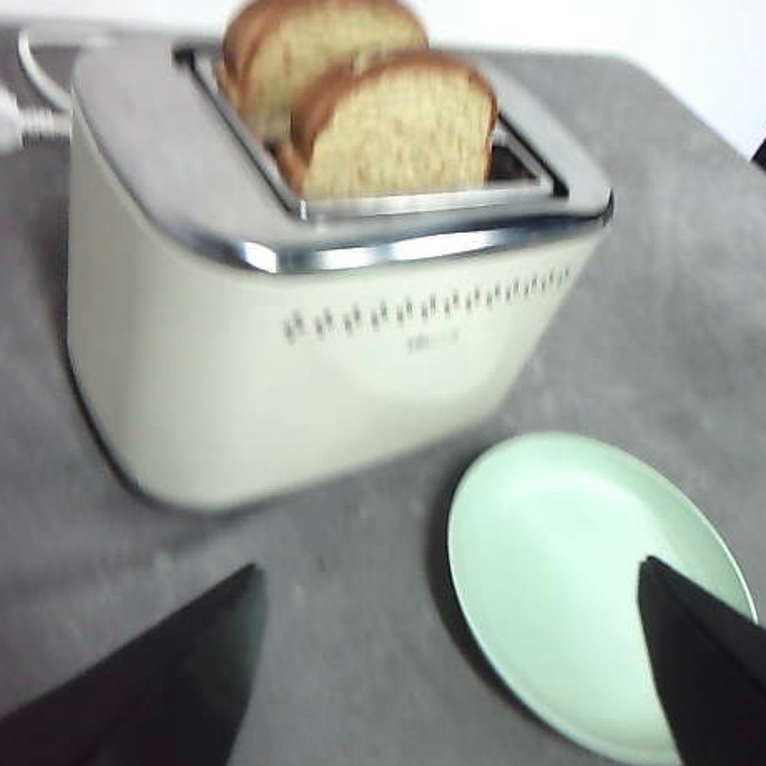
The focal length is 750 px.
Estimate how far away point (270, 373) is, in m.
0.32
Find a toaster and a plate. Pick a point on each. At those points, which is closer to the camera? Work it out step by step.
Toaster: at (270, 341), depth ≈ 30.3 cm
Plate: at (559, 515), depth ≈ 49.3 cm
Compare the depths: 30.3 < 49.3
Answer: toaster
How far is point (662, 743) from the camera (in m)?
0.39
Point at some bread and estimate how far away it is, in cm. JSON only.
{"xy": [396, 123], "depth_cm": 32.2}
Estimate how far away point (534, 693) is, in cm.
38.8
